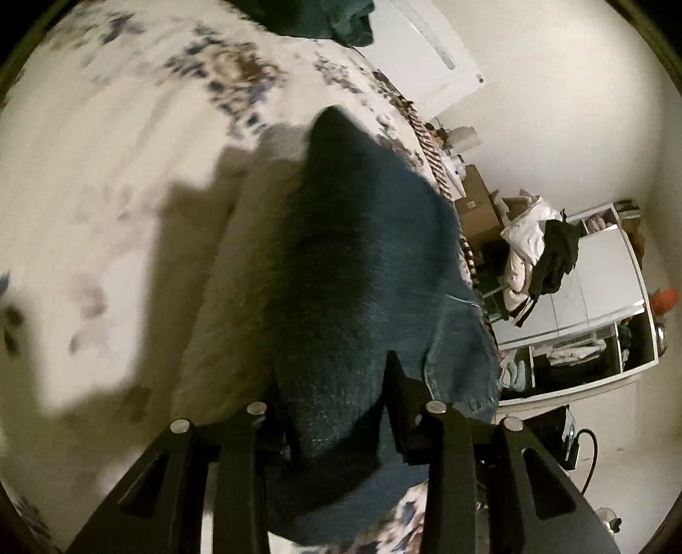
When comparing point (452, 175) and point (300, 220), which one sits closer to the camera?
point (300, 220)

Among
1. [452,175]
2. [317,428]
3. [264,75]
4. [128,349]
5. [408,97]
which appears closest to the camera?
[317,428]

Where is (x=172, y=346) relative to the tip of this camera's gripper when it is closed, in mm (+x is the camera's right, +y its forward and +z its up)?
(-104, 1, -1)

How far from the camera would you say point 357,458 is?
0.271 ft

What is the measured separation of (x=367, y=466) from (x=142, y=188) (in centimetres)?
21.3

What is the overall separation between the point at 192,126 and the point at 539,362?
2739 millimetres

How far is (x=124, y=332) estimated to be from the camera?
0.11m

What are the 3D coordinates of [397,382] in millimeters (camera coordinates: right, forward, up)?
(20, 90, -35)

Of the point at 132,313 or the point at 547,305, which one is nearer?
the point at 132,313

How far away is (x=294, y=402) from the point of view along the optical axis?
0.08 metres

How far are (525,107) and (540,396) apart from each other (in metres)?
2.35

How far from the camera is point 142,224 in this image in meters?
0.13

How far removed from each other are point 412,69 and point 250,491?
1.39 meters

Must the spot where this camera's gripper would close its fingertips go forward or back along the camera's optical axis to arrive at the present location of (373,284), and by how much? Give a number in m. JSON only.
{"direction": "back", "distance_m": 0.028}

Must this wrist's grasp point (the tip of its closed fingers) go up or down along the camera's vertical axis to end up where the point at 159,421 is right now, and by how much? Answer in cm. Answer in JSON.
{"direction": "down", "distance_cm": 4.4}

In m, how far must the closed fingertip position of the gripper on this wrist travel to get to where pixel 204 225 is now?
0.14

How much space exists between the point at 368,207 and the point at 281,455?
10.2cm

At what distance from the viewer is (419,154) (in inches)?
26.56

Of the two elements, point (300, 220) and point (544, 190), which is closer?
point (300, 220)

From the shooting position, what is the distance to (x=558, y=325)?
5.786 ft

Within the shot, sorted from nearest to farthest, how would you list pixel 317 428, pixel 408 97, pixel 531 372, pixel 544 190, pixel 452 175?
pixel 317 428 < pixel 408 97 < pixel 452 175 < pixel 544 190 < pixel 531 372

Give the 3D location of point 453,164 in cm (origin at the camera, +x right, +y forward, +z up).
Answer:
(69.8, 141.1, 78.3)

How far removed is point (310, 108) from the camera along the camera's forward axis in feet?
1.07

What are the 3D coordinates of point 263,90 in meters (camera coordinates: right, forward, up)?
(-0.104, 0.253, 0.255)

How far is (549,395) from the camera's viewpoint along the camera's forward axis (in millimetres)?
1687

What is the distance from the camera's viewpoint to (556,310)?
1.80 meters

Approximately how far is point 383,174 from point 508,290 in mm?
1689
